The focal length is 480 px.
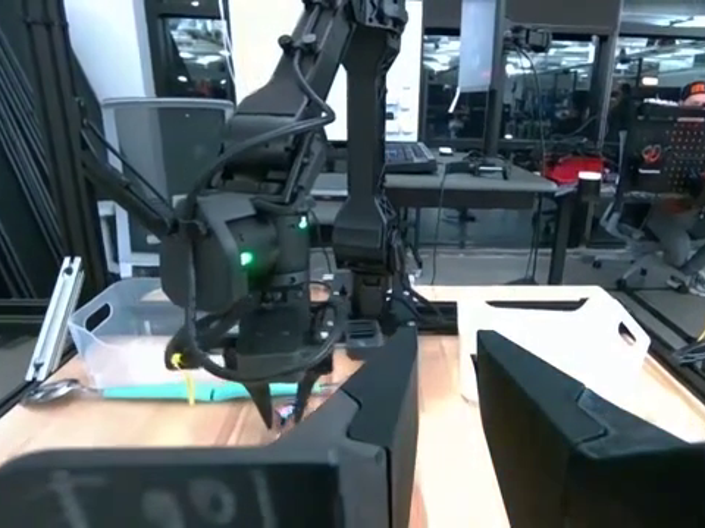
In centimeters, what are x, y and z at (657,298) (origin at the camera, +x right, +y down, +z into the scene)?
(188.5, 21.4, 273.9)

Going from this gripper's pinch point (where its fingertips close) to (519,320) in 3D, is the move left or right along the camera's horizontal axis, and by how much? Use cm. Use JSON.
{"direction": "right", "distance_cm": 18.1}

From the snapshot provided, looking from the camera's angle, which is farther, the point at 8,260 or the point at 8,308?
the point at 8,260

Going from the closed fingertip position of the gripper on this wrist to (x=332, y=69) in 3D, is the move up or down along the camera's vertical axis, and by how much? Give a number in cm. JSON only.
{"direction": "up", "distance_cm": 19.6}

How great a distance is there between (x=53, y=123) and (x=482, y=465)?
59.4 cm

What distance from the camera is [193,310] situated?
0.330m

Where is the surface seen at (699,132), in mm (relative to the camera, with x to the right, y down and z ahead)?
(1523, -580, 1913)

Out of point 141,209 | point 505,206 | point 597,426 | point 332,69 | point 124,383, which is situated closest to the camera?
point 597,426

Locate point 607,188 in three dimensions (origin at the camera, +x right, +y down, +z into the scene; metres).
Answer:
(1.211, -0.361, 2.133)

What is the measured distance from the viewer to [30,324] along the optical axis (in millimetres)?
671

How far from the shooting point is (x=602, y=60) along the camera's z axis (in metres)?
3.253

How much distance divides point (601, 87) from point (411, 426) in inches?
152.38

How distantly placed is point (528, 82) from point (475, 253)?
1.280 metres

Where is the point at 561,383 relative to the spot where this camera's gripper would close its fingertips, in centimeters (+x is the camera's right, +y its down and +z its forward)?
(1.0, 0.1, -3.5)

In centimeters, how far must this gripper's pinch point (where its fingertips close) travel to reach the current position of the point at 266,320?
28.5

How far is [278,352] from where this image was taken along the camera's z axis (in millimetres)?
364

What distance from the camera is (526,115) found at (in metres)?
3.179

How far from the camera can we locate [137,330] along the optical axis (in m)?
0.624

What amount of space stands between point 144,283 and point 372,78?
0.390 metres

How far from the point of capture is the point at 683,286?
2866 millimetres

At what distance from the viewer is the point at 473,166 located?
1.095 meters

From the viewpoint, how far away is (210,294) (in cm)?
32.6

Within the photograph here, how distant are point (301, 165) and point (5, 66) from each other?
9.082 ft

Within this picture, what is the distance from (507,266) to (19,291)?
9.487ft

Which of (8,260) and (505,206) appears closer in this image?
(505,206)

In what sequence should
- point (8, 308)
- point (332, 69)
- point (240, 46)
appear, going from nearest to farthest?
point (332, 69) → point (8, 308) → point (240, 46)

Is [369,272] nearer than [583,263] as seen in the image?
Yes
